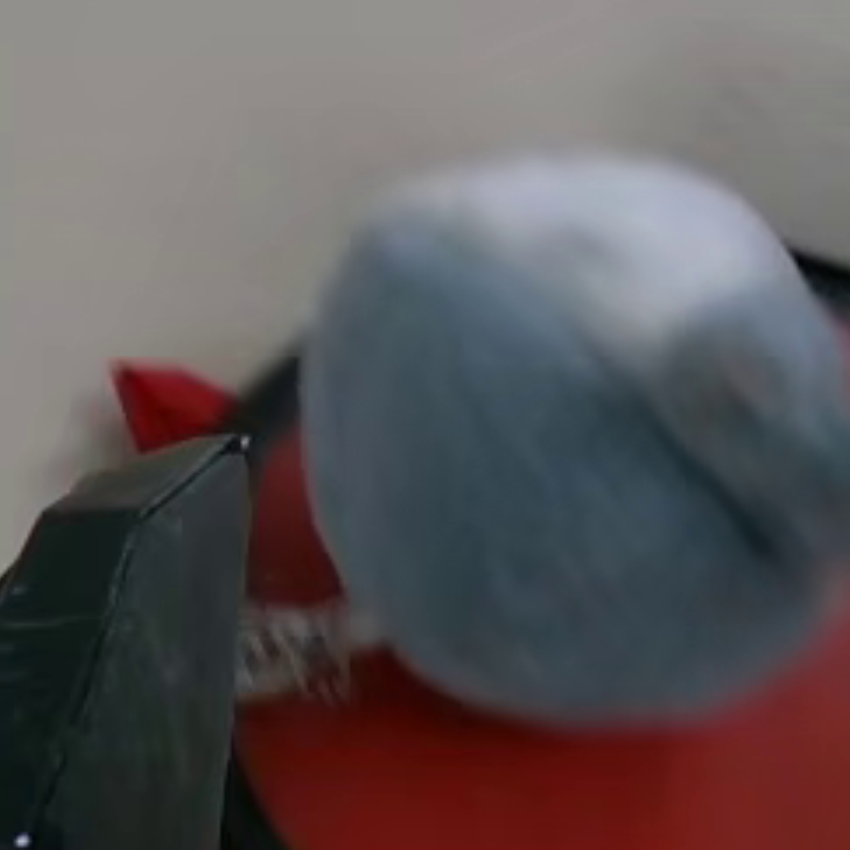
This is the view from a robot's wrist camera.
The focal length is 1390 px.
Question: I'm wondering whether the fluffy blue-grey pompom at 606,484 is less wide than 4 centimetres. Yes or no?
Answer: No.

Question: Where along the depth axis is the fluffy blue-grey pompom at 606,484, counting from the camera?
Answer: Approximately 14.0 centimetres.

